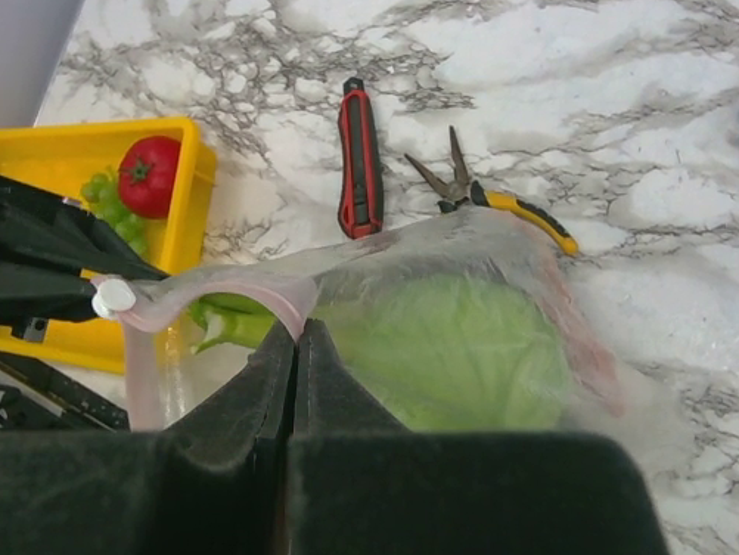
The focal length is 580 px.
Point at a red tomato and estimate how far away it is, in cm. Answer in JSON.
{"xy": [149, 164], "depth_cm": 55.0}
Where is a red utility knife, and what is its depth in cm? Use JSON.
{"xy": [362, 185], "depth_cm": 50.9}
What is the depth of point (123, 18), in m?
0.711
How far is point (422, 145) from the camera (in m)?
0.509
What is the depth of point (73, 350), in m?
0.601
